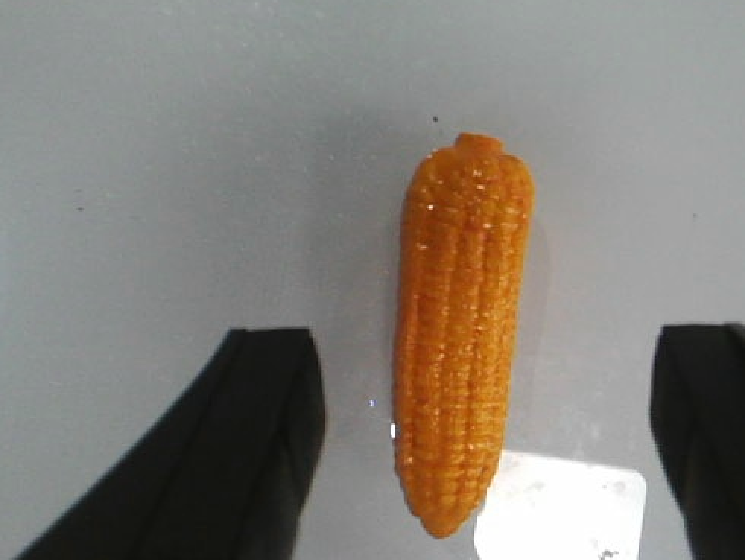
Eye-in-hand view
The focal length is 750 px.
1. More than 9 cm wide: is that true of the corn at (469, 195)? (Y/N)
N
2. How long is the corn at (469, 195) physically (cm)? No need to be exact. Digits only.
14
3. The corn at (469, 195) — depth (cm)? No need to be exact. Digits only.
25
